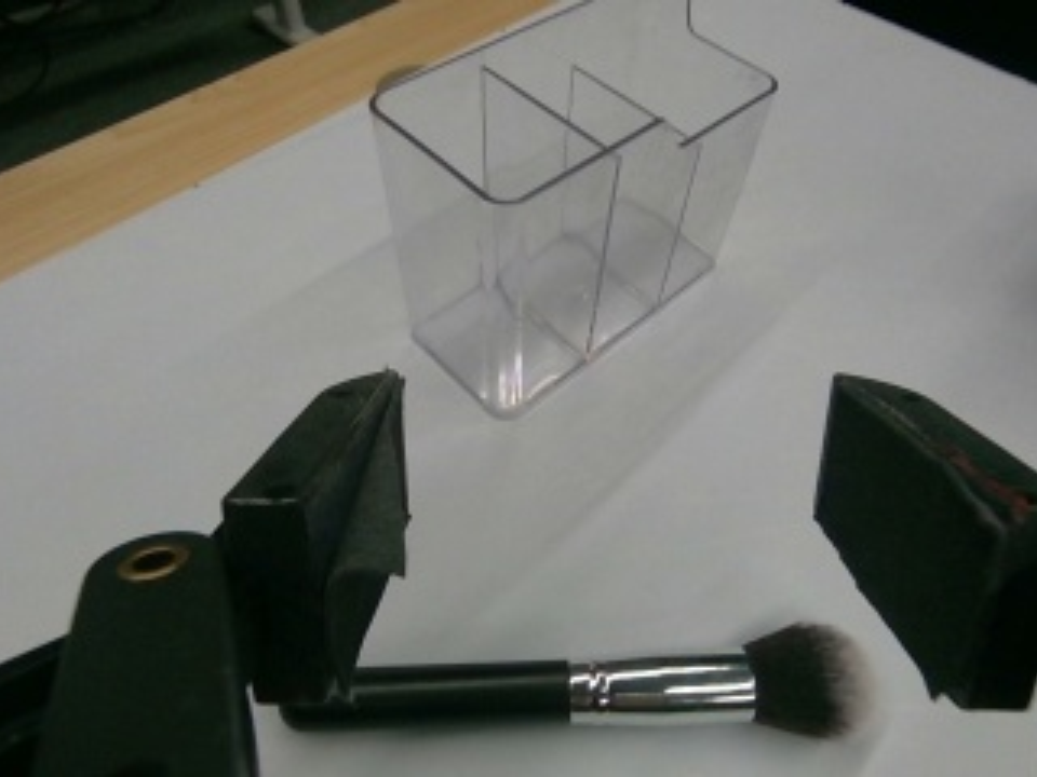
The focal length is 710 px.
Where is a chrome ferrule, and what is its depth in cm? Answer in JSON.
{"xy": [685, 687], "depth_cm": 19.1}
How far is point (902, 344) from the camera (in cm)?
28.9
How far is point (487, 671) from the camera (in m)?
0.194
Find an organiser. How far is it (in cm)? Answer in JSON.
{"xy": [565, 140], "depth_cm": 21.1}
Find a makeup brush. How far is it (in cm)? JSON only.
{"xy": [785, 687], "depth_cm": 19.1}
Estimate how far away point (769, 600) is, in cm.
22.4
